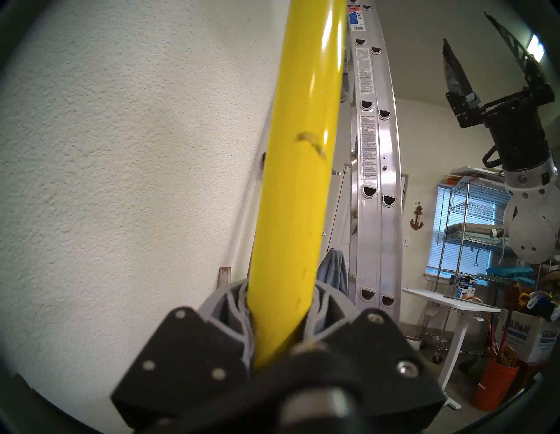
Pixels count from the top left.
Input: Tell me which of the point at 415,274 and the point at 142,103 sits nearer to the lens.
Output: Between the point at 415,274 and the point at 142,103, the one closer to the camera is the point at 142,103.
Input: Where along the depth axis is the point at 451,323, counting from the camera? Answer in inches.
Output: The estimated depth of the point at 451,323 from the camera is 80.5 inches.
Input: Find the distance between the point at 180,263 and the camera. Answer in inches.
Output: Relative to the camera, the point at 180,263 sits at a depth of 12.3 inches.
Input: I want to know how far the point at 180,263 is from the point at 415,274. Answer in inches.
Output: The distance separating the point at 180,263 and the point at 415,274 is roughly 119.4 inches.
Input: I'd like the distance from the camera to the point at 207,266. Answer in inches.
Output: In camera coordinates, the point at 207,266 has a depth of 15.2 inches.
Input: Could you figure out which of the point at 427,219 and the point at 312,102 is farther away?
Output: Checking the point at 427,219 against the point at 312,102, the farther from the camera turns out to be the point at 427,219.
